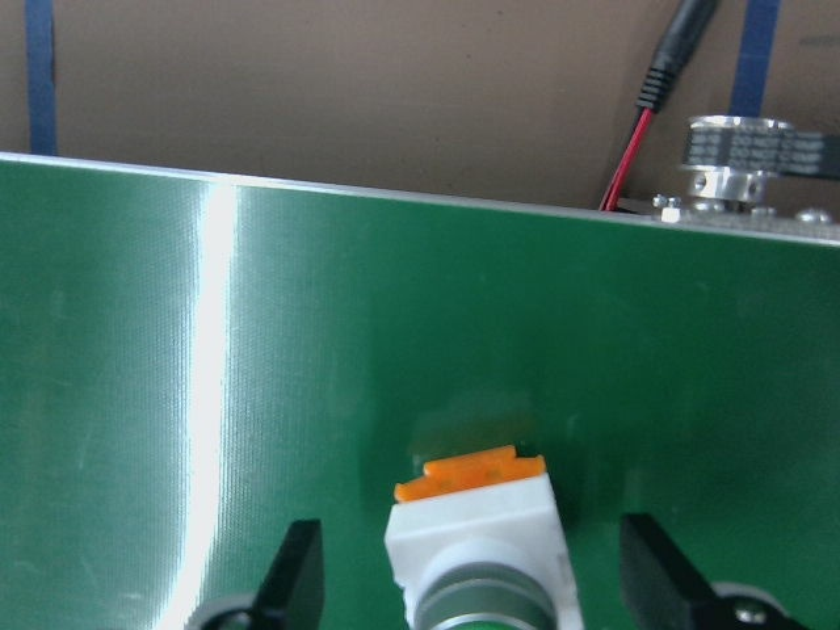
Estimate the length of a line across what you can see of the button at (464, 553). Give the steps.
Actual size ≈ 4.1 cm
Endpoints: (392, 568), (563, 534)
Apparent size = √((563 − 392)² + (568 − 534)²) = 174 px
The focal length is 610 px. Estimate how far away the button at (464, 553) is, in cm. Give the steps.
Distance from the camera = focal length × actual size ÷ apparent size = 610 × 4.1 ÷ 174 = 14.4 cm
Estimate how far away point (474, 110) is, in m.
0.20
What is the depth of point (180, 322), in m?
0.16
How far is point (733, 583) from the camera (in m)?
0.16
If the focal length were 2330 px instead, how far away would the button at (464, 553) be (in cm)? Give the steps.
Distance from the camera = focal length × actual size ÷ apparent size = 2330 × 4.1 ÷ 174 = 54.9 cm
